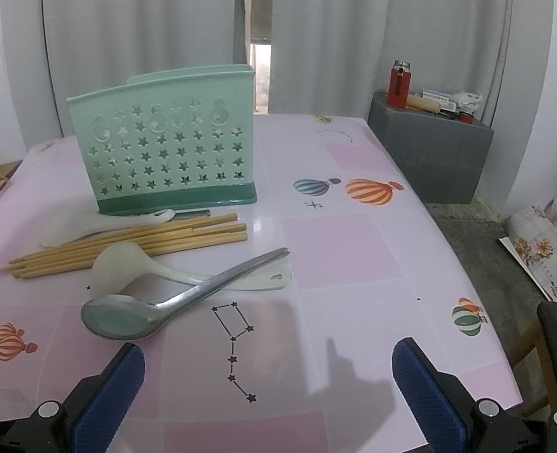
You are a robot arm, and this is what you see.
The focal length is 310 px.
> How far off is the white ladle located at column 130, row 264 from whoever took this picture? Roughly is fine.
22 cm
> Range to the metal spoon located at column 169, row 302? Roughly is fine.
21 cm
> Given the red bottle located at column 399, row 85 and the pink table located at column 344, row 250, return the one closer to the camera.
the pink table
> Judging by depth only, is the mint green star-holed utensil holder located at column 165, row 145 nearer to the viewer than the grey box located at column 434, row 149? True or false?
true
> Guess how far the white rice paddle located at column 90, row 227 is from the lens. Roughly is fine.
29 cm
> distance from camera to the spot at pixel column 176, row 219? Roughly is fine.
31 cm
